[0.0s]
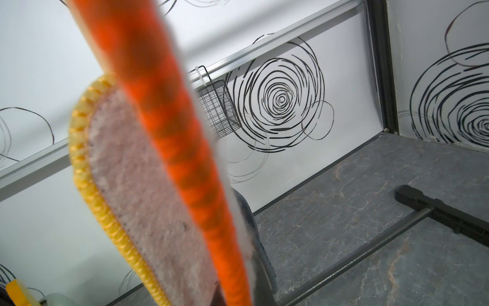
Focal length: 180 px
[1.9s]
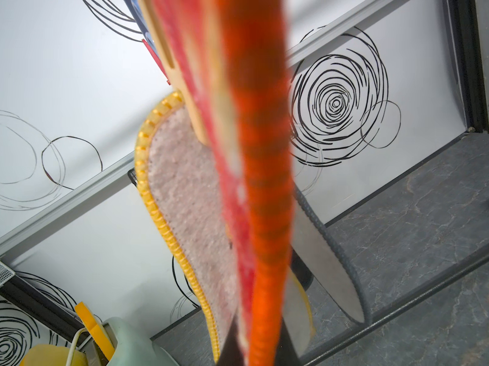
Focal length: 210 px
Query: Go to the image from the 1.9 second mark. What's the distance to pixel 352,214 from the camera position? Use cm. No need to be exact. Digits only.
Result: 52
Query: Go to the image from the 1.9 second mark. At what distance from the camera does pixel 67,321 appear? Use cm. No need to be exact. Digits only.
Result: 57
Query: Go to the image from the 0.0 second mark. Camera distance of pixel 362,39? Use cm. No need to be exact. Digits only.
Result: 56
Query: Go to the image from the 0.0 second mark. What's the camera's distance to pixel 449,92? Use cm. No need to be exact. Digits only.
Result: 46
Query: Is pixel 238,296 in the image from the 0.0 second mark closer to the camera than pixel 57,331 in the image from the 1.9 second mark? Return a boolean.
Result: true
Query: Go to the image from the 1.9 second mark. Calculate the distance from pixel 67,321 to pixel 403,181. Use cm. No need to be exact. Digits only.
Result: 95
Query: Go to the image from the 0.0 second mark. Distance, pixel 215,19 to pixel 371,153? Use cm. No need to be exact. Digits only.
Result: 55
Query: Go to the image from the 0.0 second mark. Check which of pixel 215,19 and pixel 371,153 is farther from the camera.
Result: pixel 371,153
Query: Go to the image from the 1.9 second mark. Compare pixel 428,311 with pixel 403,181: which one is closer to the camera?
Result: pixel 428,311
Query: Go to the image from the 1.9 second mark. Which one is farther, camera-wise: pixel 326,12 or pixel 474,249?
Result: pixel 326,12
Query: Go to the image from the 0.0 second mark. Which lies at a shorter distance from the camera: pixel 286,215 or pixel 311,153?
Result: pixel 286,215
